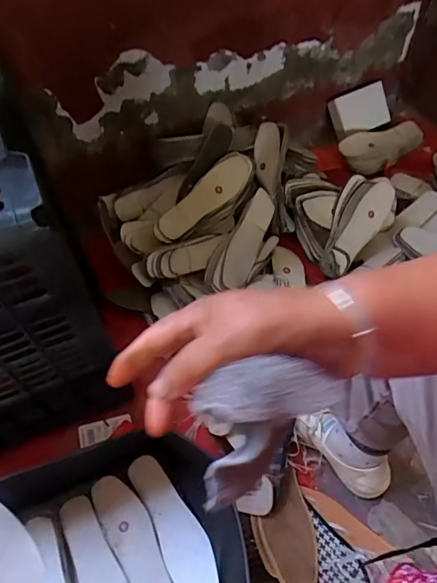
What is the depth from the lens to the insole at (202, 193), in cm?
94.4
